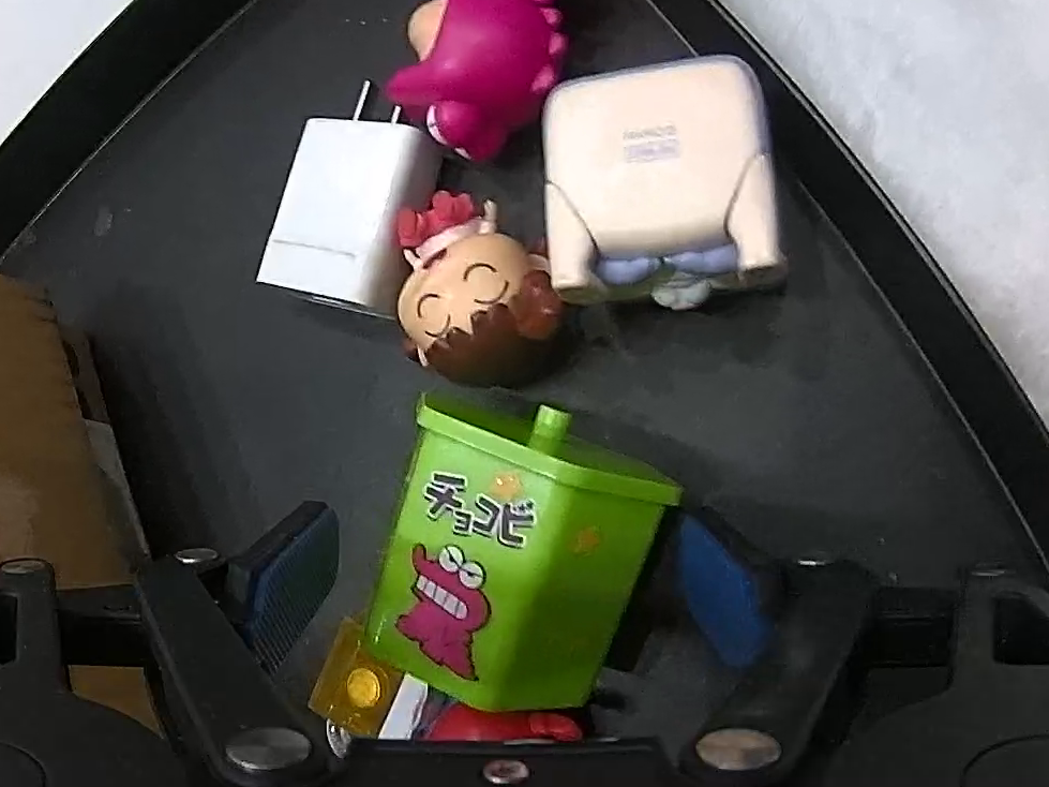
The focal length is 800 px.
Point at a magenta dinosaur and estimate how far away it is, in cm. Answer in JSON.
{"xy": [485, 76], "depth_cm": 16.7}
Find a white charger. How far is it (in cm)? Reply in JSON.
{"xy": [355, 173], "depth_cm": 18.3}
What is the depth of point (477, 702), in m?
0.123
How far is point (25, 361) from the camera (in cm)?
18.8
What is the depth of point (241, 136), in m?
0.225
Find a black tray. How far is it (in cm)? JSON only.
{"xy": [849, 415], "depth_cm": 14.9}
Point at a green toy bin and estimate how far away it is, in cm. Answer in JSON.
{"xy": [522, 531], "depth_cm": 12.3}
